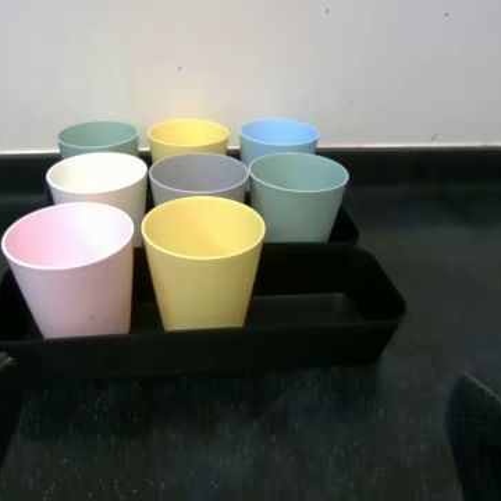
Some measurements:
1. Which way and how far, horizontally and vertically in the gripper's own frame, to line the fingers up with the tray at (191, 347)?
Left 0.8 inches, down 4.0 inches
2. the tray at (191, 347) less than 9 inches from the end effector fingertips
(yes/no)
Yes
